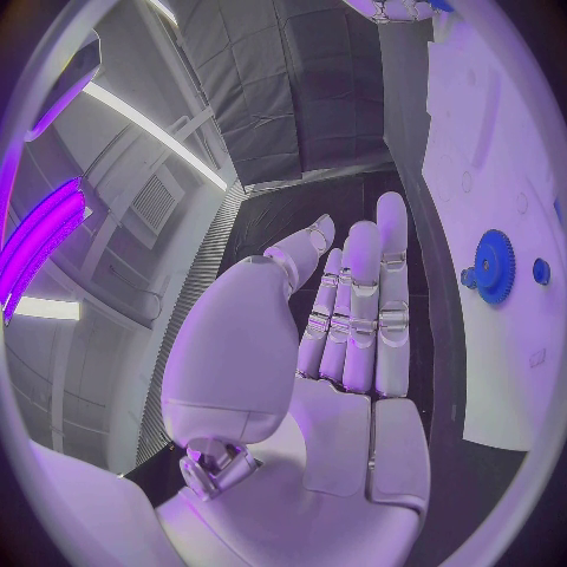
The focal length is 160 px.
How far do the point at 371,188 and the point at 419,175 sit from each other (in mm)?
776

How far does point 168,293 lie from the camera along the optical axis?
4.124 feet

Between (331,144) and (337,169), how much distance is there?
177 mm

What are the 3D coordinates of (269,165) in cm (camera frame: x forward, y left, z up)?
(115.7, 13.3, 76.4)

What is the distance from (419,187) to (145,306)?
199.8 centimetres

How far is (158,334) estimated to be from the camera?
43.30 inches

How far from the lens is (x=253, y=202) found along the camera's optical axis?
4.409 feet

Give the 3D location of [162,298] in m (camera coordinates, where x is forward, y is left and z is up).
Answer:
(1.248, 1.164, -0.100)

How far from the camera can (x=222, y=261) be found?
3.832 feet

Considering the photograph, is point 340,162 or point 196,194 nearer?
point 340,162

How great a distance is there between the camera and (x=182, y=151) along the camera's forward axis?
3.548 feet

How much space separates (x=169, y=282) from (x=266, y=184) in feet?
3.890

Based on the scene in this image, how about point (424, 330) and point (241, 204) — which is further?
point (241, 204)

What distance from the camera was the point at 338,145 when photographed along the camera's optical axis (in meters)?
0.948

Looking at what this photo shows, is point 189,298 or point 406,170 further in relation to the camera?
point 189,298

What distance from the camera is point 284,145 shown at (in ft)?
3.313

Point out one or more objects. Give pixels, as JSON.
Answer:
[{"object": "gear", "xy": [495, 264]}]

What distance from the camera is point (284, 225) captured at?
1.056 metres
